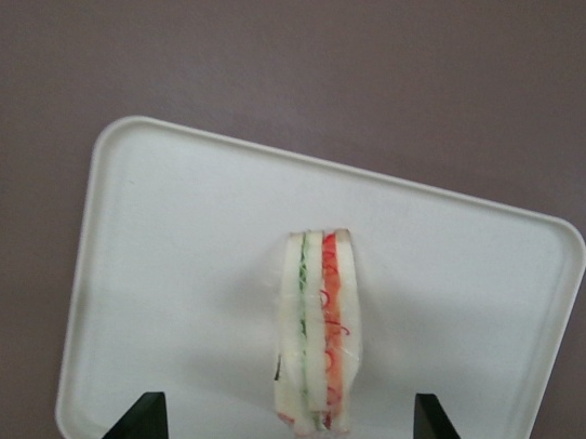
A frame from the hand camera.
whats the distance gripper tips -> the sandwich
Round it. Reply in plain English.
Looks like 10 cm.
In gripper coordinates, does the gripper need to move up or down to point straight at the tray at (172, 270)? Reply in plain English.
The gripper should go up.
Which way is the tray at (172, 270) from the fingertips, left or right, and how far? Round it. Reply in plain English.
Should be 10 cm to the left.
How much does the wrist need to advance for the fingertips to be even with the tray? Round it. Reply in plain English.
16 cm.
